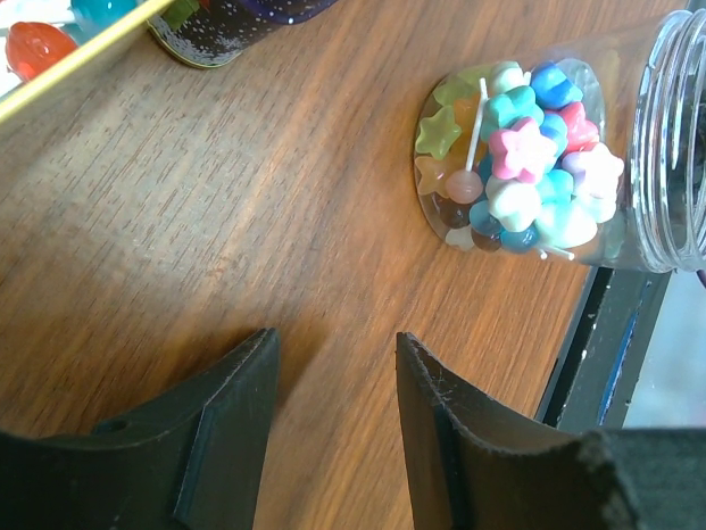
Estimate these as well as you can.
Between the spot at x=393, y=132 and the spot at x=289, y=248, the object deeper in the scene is the spot at x=393, y=132.
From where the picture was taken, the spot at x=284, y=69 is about 14.6 cm away.
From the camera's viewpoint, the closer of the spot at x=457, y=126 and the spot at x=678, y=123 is the spot at x=678, y=123.
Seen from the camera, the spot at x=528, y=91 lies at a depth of 16.0 cm.
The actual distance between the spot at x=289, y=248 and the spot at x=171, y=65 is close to 6.5 cm.
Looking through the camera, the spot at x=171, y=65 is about 12.4 cm away.
